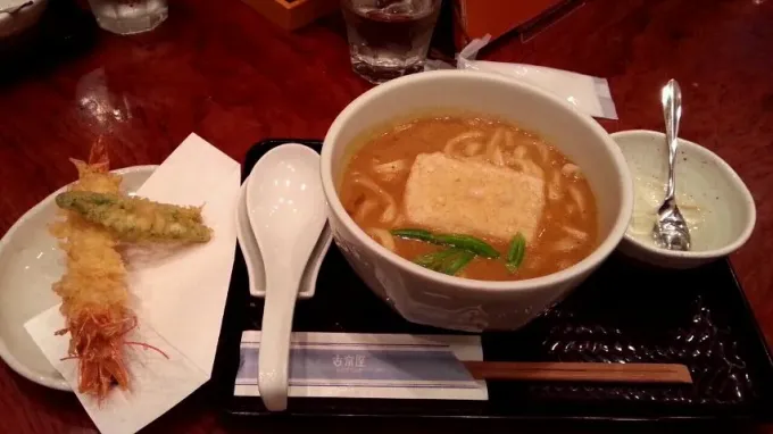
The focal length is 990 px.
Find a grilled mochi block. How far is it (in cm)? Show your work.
Pixel: (473, 198)
Endpoints: (406, 186), (542, 209)
Apparent size = √((542 − 406)² + (209 − 186)²) = 138 px
True size ≈ 8.1 cm
Distance = focal length × true size / apparent size = 990 × 8.1 / 138 = 58.1 cm
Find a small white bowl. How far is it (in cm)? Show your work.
Pixel: (692, 188)
Endpoints: (620, 132), (734, 250)
Apparent size = √((734 − 620)² + (250 − 132)²) = 164 px
True size ≈ 11.1 cm
Distance = focal length × true size / apparent size = 990 × 11.1 / 164 = 67.0 cm
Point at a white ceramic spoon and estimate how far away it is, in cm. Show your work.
Pixel: (283, 250)
Endpoints: (272, 409), (290, 143)
Apparent size = √((290 − 272)² + (409 − 143)²) = 267 px
True size ≈ 16.4 cm
Distance = focal length × true size / apparent size = 990 × 16.4 / 267 = 60.8 cm
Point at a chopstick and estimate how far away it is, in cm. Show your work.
Pixel: (582, 373)
Endpoints: (464, 364), (691, 377)
Apparent size = √((691 − 464)² + (377 − 364)²) = 227 px
True size ≈ 12.9 cm
Distance = focal length × true size / apparent size = 990 × 12.9 / 227 = 56.3 cm
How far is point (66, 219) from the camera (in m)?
0.619
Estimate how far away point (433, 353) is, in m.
0.563
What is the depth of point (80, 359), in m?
0.551
